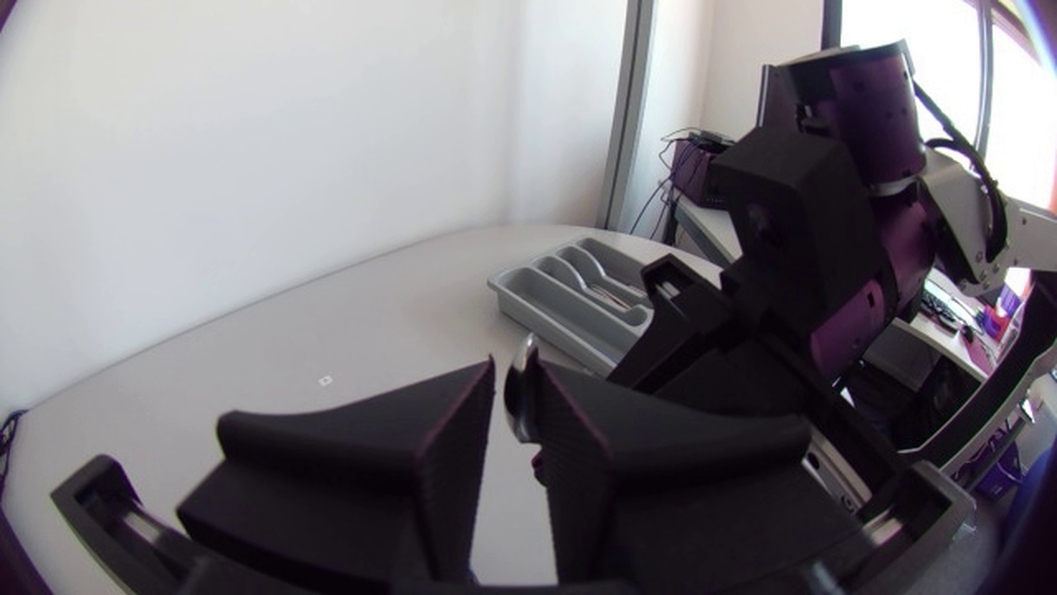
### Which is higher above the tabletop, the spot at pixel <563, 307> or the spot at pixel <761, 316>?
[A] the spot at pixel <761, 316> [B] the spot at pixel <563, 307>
A

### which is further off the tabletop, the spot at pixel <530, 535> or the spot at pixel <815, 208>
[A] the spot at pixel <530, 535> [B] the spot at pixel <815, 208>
B

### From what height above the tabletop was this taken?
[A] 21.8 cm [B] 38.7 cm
B

